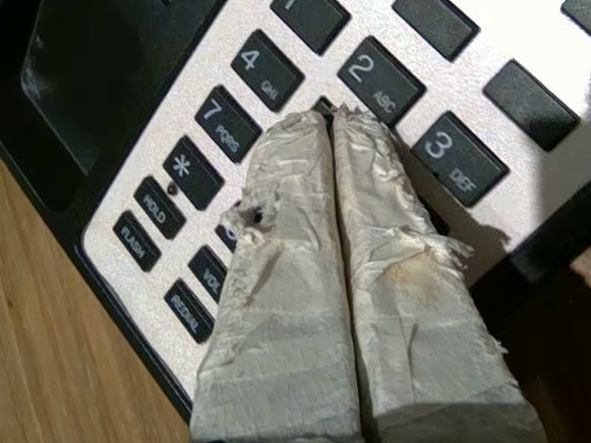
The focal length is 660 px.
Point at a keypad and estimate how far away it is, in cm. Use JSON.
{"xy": [378, 79], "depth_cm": 11.8}
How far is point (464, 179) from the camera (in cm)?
11.2
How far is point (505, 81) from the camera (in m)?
0.11
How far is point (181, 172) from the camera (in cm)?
14.8
